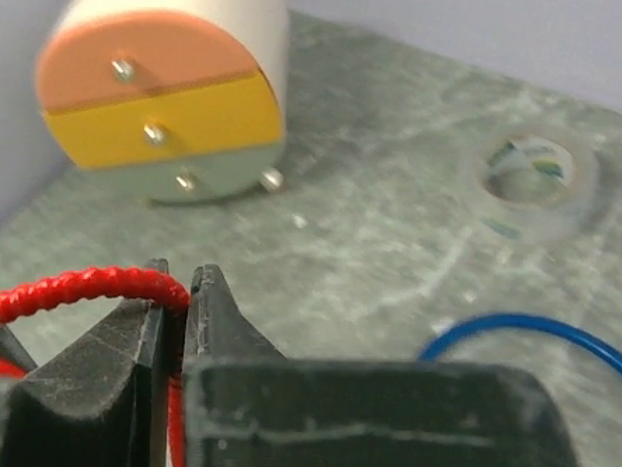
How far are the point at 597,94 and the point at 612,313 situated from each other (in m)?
0.236

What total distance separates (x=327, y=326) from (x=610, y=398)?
21.8 cm

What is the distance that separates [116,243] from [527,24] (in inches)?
19.18

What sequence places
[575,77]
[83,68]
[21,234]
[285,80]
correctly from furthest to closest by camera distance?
[21,234]
[575,77]
[285,80]
[83,68]

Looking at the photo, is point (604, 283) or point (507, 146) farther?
point (507, 146)

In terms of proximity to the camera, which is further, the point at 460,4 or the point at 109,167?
the point at 460,4

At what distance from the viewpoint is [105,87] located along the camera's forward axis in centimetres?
52.3

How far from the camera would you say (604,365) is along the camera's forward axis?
1.635ft

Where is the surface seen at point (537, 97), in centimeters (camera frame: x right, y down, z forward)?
(22.9, -14.1, 66.5)

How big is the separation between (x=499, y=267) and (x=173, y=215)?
342 mm

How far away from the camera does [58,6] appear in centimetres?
67.8

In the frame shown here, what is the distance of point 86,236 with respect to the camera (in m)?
0.689

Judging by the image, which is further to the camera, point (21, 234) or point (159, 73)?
point (21, 234)

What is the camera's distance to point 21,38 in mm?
662

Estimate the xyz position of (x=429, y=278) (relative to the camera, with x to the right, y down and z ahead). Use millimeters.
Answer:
(102, 39, 570)

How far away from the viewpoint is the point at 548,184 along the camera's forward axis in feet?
1.967

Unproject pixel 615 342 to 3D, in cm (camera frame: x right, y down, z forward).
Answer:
(22.7, 8.2, 50.7)

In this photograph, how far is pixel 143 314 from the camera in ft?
0.347

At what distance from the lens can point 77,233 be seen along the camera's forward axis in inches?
27.33

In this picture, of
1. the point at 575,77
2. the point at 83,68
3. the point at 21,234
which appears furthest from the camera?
the point at 21,234

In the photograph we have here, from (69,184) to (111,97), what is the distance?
0.263m

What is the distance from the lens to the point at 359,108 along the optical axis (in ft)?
2.341
